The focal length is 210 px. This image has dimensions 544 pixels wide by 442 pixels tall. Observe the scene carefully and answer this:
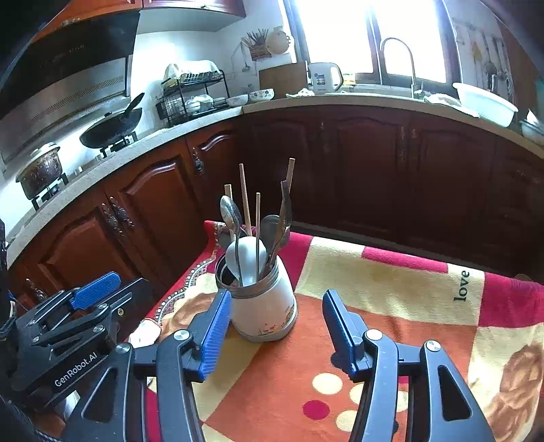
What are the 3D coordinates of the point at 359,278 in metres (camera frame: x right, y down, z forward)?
(0.142, 0.062, 0.324)

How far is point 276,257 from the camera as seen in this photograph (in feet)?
0.83

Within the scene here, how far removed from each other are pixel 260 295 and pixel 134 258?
26.80 inches

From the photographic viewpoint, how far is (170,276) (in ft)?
2.78

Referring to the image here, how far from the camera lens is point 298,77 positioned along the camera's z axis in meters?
1.12

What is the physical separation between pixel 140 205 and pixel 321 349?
29.17 inches

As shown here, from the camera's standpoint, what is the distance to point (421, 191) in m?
0.75

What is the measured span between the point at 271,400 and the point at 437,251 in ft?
3.56

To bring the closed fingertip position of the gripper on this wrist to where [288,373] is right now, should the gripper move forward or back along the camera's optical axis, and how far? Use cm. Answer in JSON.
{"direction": "forward", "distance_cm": 12.3}

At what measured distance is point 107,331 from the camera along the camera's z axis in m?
0.08

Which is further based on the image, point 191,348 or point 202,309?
point 202,309

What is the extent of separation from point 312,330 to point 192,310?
226mm

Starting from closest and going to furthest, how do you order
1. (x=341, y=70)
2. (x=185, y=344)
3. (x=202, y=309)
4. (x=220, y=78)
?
(x=185, y=344) → (x=202, y=309) → (x=341, y=70) → (x=220, y=78)

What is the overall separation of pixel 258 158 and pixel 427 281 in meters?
1.04

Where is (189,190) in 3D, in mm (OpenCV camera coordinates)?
(-366, -219, 846)

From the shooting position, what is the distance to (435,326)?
0.24 m

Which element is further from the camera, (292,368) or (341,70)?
(341,70)

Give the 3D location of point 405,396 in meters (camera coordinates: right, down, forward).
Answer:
(0.177, 0.210, 0.180)

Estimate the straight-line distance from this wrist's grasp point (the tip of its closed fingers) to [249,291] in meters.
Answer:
0.11

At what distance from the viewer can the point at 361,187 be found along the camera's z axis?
92.0 centimetres

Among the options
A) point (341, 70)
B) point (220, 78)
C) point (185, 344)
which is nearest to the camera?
point (185, 344)

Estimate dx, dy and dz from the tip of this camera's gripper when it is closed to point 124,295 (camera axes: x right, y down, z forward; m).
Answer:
(-0.109, 0.003, -0.010)

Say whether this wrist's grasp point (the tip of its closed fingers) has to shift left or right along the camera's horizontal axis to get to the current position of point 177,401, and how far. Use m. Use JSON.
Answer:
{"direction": "left", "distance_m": 0.031}

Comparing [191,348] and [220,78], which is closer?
[191,348]

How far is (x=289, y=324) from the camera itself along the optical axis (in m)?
0.29

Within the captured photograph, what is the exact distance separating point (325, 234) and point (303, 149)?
1.649ft

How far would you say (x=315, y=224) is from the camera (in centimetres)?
123.7
